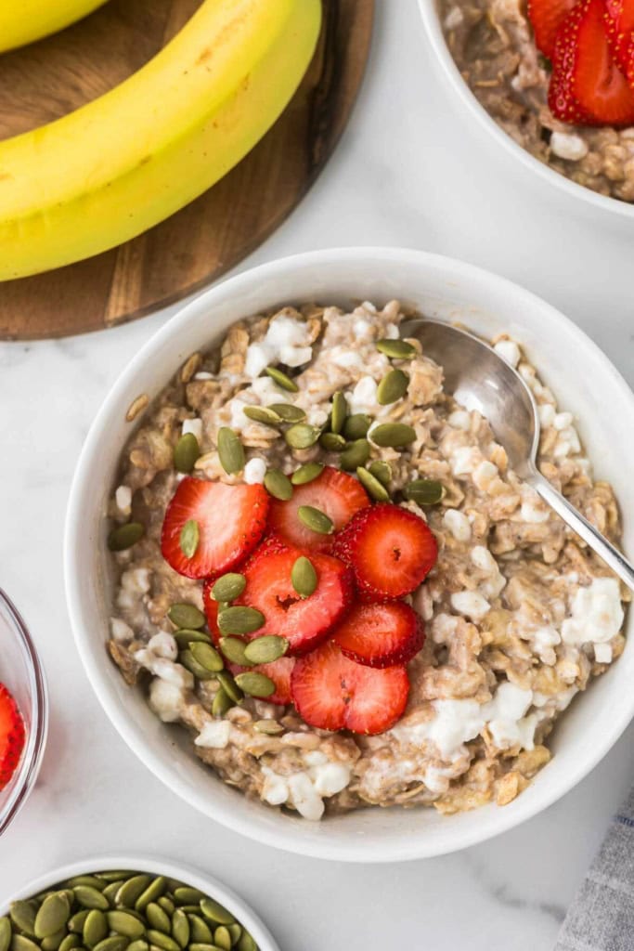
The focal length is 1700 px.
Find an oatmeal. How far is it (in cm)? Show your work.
Pixel: (466, 602)
Edge pixels: (176, 378), (542, 765)
Apparent span = √((542 - 176)² + (765 - 378)²) = 533 px
Physical span ≈ 14.0 cm
Distance = focal length · physical span / apparent span = 1700 · 14.0 / 533 = 44.7 cm
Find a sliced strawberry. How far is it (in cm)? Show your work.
Pixel: (347, 692)
Edge pixels: (291, 680), (405, 705)
Apparent span = √((405 - 291)² + (705 - 680)²) = 117 px
Physical span ≈ 3.0 cm
Distance = focal length · physical span / apparent span = 1700 · 3.0 / 117 = 43.6 cm
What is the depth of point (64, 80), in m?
0.492
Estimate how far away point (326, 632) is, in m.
0.432
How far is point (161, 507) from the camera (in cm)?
45.7
